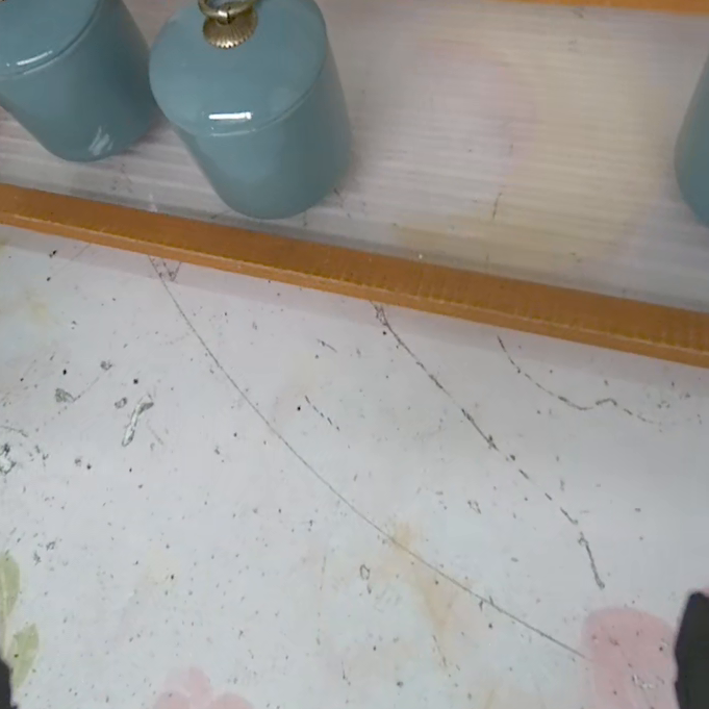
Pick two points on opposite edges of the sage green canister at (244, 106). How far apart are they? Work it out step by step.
Real size ≈ 6.7 cm
Edges: (187, 145), (330, 49)
Size in the image = √((330 − 187)² + (145 − 49)²) = 172 px
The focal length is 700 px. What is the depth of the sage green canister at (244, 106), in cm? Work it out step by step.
Depth = focal length × real size / size in the image = 700 × 6.7 / 172 = 27.3 cm
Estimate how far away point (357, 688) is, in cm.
26.9
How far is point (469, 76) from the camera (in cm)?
36.4
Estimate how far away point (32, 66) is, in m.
0.303
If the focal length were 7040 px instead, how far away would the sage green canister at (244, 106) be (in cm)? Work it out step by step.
Depth = focal length × real size / size in the image = 7040 × 6.7 / 172 = 274.2 cm
